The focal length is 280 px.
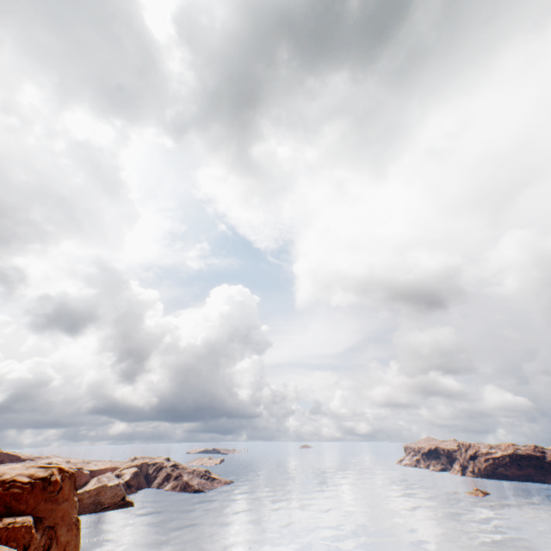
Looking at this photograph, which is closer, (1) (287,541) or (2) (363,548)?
(2) (363,548)

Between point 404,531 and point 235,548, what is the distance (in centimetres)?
4342

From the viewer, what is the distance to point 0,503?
1272 inches

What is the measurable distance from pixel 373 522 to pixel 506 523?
1418 inches

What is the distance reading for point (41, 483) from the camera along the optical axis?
3588cm

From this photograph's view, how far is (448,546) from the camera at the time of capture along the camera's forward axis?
6238 cm

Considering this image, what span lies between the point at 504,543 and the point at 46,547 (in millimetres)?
90835

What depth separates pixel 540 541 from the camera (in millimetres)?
64750

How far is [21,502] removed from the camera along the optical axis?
3338 cm

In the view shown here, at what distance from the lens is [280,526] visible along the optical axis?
75375mm

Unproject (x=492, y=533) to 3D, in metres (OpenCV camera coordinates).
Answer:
(54.67, 65.11, 69.56)

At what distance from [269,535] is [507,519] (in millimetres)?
69079

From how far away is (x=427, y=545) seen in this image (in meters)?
63.0

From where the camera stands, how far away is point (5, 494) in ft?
108

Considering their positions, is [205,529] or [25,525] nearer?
[25,525]

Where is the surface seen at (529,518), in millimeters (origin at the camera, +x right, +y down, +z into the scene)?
(73337, 70349, 79688)

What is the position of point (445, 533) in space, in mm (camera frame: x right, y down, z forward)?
(43049, 65282, 69750)

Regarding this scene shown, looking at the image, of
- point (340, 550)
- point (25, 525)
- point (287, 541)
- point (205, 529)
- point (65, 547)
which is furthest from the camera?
point (205, 529)

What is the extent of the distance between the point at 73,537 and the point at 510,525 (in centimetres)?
10332

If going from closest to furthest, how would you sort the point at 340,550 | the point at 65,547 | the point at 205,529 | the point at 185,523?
the point at 65,547
the point at 340,550
the point at 205,529
the point at 185,523

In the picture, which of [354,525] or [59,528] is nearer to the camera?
[59,528]

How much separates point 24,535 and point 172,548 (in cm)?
4604

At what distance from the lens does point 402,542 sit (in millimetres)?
64375
